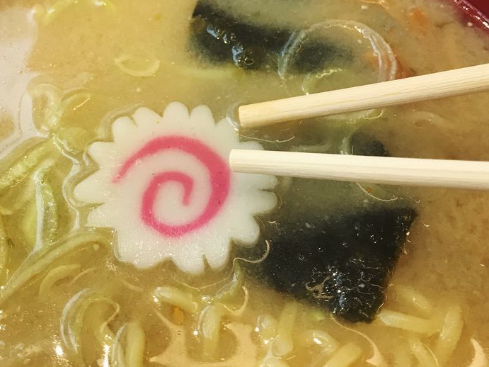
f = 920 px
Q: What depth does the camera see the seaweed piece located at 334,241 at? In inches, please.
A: 7 in
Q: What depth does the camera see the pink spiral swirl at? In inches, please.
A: 7 in
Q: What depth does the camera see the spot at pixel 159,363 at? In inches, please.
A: 7 in
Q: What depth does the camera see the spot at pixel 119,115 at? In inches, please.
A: 8 in
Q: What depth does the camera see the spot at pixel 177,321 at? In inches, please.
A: 7 in
